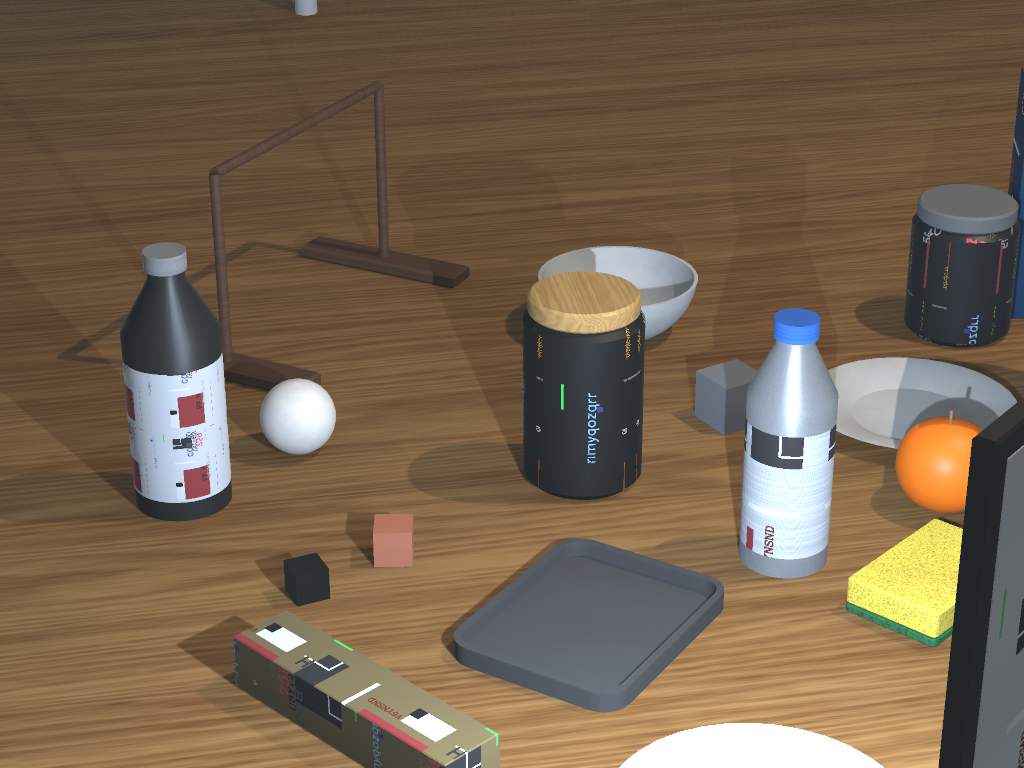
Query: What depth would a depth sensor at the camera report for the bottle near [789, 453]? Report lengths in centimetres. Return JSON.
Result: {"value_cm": 139}
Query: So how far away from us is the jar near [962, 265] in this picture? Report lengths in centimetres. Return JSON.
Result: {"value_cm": 173}
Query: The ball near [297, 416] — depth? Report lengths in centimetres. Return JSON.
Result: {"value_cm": 156}
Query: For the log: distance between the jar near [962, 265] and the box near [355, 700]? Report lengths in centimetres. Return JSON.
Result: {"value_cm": 73}
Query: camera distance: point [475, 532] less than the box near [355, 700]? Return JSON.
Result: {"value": false}
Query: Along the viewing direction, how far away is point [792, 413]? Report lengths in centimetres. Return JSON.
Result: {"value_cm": 138}
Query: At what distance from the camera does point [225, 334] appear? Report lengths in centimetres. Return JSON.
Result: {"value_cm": 171}
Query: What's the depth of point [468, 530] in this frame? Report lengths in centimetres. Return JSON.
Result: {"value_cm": 149}
